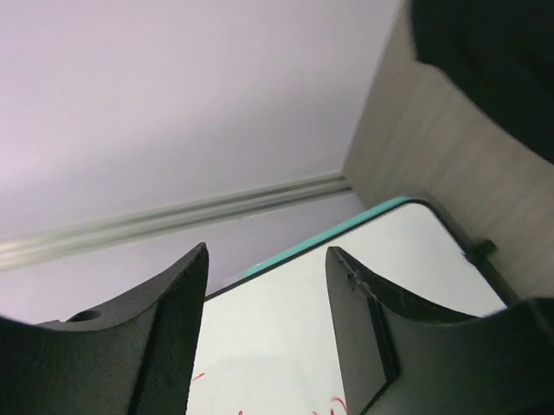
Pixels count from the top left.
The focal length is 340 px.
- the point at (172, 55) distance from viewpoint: 13 inches
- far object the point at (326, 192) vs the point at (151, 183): the point at (326, 192)
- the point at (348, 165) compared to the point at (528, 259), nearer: the point at (528, 259)
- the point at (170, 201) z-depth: 19 inches
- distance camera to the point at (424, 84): 15 inches
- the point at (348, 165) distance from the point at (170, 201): 11 inches
